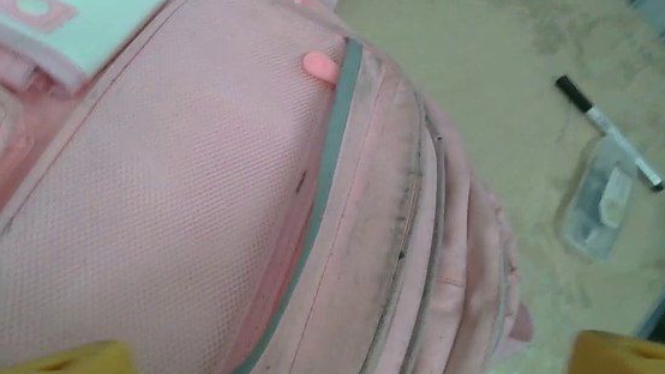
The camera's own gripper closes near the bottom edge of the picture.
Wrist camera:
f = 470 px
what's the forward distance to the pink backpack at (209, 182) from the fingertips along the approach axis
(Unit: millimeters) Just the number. 103
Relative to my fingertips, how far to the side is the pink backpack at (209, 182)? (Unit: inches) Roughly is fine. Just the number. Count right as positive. -2
